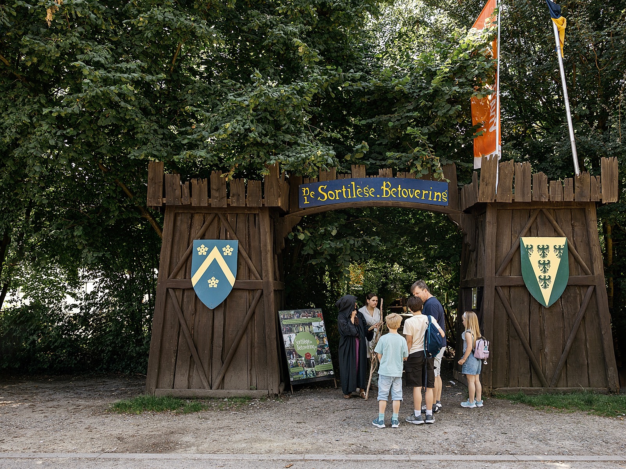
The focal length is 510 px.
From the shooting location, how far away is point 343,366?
26.0 feet

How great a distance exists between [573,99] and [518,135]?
53.5 inches

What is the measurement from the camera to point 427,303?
6.79 m

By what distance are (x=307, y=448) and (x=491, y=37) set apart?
7.40 metres

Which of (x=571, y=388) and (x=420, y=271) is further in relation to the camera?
(x=420, y=271)

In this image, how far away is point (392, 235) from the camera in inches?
392

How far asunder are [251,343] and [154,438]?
246cm

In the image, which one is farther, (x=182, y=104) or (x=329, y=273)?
(x=329, y=273)

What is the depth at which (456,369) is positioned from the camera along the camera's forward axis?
30.5ft

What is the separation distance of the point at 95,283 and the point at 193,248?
4.64 meters

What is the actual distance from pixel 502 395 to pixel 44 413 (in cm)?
675

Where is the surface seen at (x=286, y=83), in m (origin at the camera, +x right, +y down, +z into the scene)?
(-0.49, -2.86, 9.63)

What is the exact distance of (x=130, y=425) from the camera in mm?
6511

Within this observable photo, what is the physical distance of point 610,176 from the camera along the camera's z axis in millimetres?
7926

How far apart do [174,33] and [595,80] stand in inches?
334

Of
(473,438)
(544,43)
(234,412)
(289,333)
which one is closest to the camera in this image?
(473,438)

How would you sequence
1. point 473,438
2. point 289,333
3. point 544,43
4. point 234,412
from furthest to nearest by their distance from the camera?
point 544,43 → point 289,333 → point 234,412 → point 473,438

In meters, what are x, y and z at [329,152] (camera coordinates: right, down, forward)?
(0.25, -1.25, 7.77)

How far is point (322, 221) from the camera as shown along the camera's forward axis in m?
9.02

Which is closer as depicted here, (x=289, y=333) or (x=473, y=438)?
(x=473, y=438)

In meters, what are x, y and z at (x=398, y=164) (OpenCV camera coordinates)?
(1.52, -1.25, 9.01)

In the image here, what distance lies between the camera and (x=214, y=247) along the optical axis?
8156 millimetres

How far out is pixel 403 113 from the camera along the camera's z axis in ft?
29.9
